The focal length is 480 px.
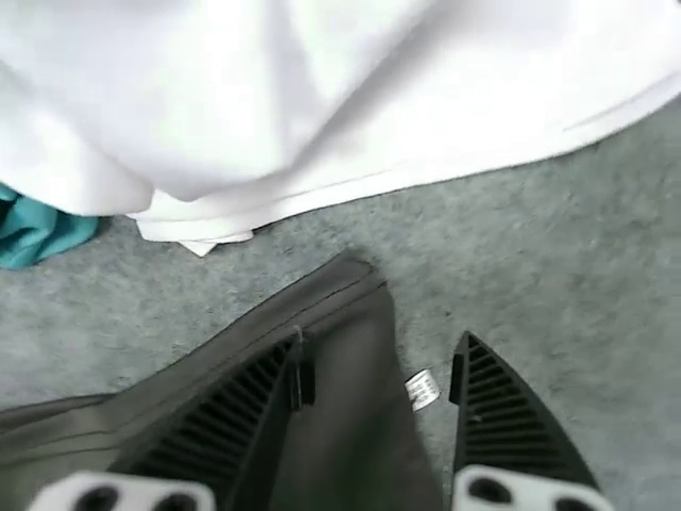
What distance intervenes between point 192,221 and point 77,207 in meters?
0.05

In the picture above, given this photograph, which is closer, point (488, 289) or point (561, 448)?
point (561, 448)

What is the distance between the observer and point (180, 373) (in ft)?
0.63

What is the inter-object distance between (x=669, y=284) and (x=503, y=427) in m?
0.16

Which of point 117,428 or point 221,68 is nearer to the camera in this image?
point 221,68

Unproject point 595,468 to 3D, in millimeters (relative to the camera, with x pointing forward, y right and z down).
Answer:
(242, 133, 108)

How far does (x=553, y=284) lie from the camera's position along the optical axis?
0.660 feet

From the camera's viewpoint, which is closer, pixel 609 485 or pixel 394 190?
pixel 394 190

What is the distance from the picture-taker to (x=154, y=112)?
112 millimetres

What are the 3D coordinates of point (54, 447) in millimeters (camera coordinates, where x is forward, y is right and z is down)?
(198, -112, 80)

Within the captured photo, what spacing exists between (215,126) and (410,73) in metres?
0.08

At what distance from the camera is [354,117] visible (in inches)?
6.71

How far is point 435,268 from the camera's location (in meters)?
0.20

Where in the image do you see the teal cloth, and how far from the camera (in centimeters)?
[32,235], 16.7 centimeters

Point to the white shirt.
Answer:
(320,86)

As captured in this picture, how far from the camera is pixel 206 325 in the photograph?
7.79 inches

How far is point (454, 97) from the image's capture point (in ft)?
0.56

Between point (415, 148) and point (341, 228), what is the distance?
0.133ft

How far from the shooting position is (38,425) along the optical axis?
20.3 centimetres
